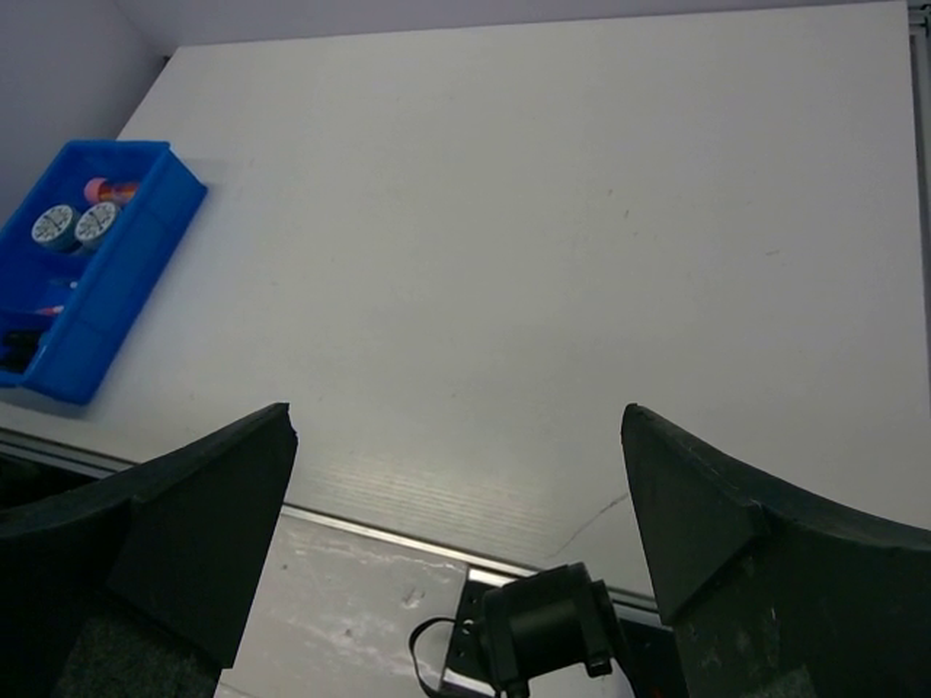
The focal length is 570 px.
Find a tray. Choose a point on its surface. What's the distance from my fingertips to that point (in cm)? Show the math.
Where the fingertips would meet: pixel (455, 418), depth ≈ 14.9 cm
Tray: pixel (134, 274), depth ≈ 71.2 cm
Ahead = object depth − fingertip depth = 71.2 − 14.9 = 56.3 cm
Right of the fingertips ≈ -42.7 cm
Down from the fingertips ≈ -10.8 cm
Total distance = √(ahead² + right² + down²) = √(56.3² + (-42.7)² + (-10.8)²) = 71.5 cm
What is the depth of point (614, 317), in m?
0.558
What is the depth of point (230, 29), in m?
0.944
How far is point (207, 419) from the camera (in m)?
0.627
